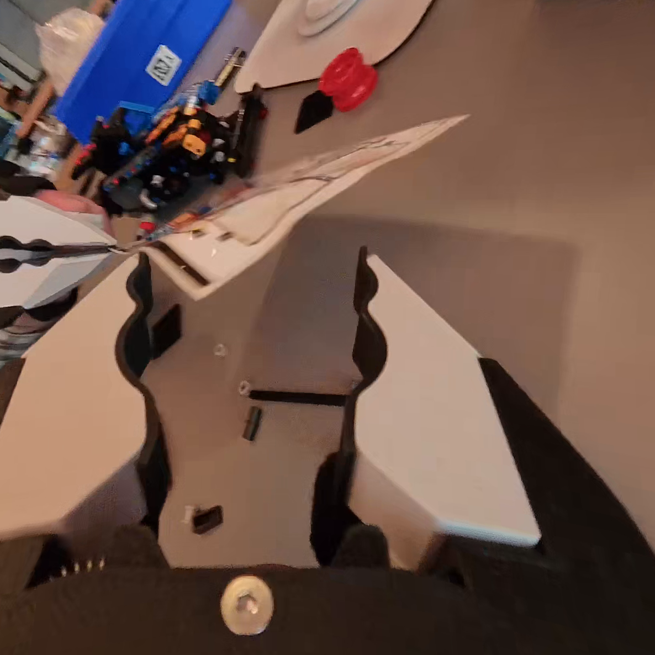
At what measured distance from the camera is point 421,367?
3.69 inches

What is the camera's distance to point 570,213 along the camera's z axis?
167mm

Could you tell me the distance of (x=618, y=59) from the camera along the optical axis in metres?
0.179

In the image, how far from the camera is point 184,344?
0.293 metres

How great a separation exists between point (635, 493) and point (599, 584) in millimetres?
78

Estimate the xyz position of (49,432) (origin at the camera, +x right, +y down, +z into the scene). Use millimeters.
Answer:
(-47, 17, 68)

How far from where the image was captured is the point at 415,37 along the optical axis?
26.5cm

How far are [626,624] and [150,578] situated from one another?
5.5cm

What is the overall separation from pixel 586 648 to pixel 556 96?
0.634 ft

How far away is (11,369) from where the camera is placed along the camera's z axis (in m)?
0.078

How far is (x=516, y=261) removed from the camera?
0.172 meters

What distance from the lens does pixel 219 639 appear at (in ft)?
0.157

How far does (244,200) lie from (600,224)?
119 mm

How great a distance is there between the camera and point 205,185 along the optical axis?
377mm

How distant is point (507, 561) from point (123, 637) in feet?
0.157

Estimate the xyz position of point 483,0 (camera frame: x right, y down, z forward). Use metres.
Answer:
(0.079, -0.173, 0.240)

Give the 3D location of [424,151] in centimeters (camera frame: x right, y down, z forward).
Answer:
(4.4, -8.7, 22.3)
